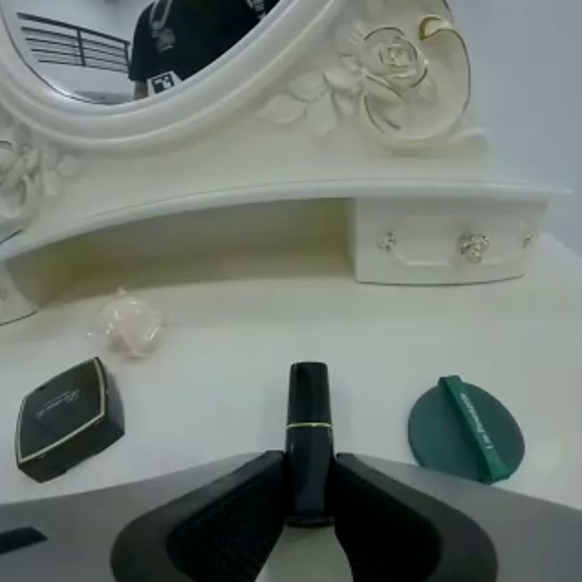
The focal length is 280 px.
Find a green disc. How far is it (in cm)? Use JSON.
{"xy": [467, 429], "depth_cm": 11.1}
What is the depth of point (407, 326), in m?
0.187
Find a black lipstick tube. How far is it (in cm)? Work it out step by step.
Location: (308, 403)
Edge pixels: (286, 443), (332, 443)
Apparent size = 332 − 286 = 46 px
Actual size ≈ 2.0 cm
Depth = focal length × actual size ÷ apparent size = 280 × 2.0 ÷ 46 = 12.2 cm
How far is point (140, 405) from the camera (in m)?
0.146
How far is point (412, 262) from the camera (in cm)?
21.5
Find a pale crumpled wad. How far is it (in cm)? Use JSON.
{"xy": [125, 326], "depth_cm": 16.6}
